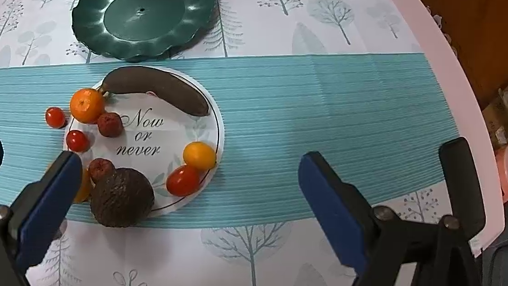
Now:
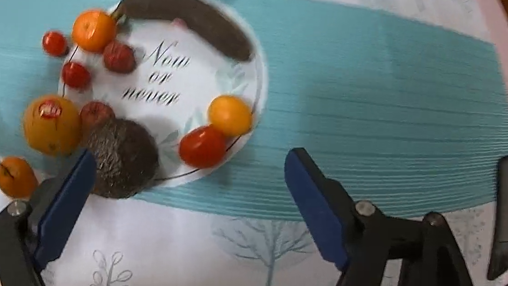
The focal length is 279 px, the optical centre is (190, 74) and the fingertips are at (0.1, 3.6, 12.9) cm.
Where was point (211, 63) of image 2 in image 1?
[179, 120]
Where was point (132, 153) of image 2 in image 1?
[136, 190]
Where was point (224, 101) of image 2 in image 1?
[194, 146]
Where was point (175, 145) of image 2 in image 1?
[163, 183]
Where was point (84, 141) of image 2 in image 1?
[98, 189]
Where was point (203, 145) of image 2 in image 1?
[183, 180]
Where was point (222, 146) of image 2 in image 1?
[198, 178]
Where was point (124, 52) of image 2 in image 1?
[114, 120]
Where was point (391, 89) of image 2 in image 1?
[329, 114]
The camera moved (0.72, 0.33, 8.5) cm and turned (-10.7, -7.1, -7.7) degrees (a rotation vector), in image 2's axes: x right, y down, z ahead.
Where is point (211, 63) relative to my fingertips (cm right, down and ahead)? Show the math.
Same point in image 1: (179, 120)
Lens distortion: small
Without the rotation = (179, 120) rotated by (10.7, 7.1, 7.7) degrees = (211, 68)
Disparity in y = 68 - 63 = 5 px, too small to triangulate
Depth ≈ 26.0 cm
Right of the camera = (x - centre x) * depth / focal length = (211 - 190) * 26.0 / 279 = 2.0 cm
Down from the camera = (y - centre y) * depth / focal length = (63 - 74) * 26.0 / 279 = -1.0 cm
From the fingertips = (right, down, depth) - fingertips = (2.0, -1.0, 26.0) - (0.1, 3.6, 12.9) = (1.9, -4.6, 13.1) cm
Between the fingers? no
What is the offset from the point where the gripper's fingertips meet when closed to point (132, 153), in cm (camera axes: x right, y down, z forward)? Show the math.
Same point in image 1: (136, 190)
Lens distortion: too large to triangulate
Depth ≈ 18.0 cm
Right of the camera ≈ -3.9 cm
Down from the camera ≈ 5.3 cm
From the fingertips = (right, down, depth) - fingertips = (-3.9, 5.3, 18.0) - (0.1, 3.6, 12.9) = (-4.0, 1.7, 5.1) cm
Between the fingers? no
